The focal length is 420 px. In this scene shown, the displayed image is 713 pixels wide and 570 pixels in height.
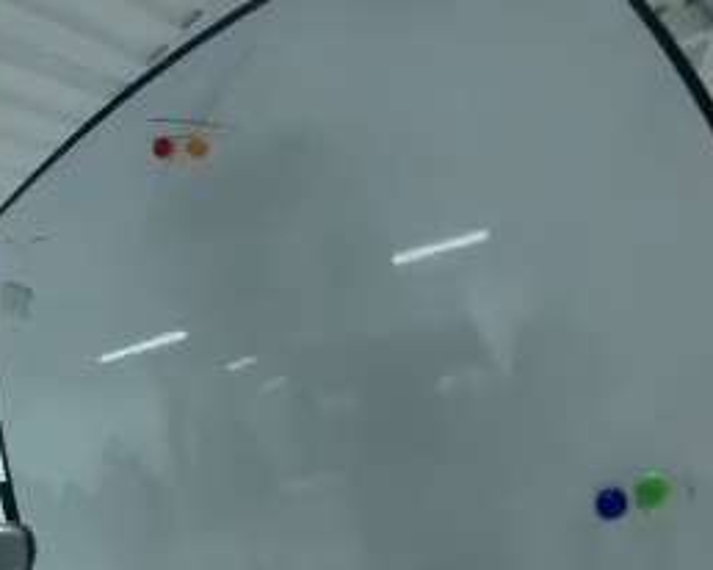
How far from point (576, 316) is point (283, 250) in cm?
31.4

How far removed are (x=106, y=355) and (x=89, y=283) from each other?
12.7 cm

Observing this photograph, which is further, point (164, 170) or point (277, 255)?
point (164, 170)

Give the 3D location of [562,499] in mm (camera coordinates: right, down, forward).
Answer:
(208, 187, 365)

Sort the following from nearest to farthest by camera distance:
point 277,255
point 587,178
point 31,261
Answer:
point 587,178, point 277,255, point 31,261

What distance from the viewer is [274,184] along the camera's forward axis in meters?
0.52

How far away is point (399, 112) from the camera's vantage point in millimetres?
499

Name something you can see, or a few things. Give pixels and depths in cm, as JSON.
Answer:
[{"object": "blue magnet", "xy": [612, 507], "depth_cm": 35.1}]

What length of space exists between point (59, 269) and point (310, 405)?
0.51 meters

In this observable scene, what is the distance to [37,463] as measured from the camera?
21.75 inches

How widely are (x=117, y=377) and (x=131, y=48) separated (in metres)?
1.89

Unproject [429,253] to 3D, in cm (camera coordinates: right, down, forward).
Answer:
(7.5, -3.3, 45.4)

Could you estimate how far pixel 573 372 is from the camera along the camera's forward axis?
0.39m

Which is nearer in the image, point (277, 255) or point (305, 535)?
point (305, 535)

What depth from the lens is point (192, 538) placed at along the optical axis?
0.45 m

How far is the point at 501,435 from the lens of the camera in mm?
393

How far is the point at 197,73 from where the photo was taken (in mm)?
604

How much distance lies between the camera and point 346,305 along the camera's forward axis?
1.521ft
